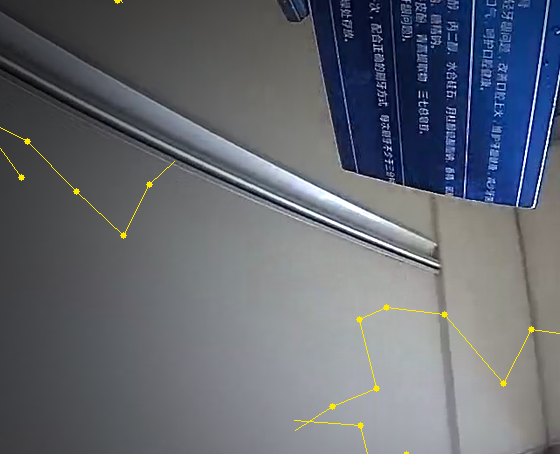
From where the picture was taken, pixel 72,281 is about 0.336 m away.
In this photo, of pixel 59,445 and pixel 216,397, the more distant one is pixel 216,397.
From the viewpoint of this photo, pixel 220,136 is 0.464 m away.
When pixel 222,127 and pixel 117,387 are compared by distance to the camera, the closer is pixel 117,387.
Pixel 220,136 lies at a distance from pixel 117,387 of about 0.229 m.
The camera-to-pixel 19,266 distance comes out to 0.310 m.
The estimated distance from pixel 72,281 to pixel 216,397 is 0.139 m.
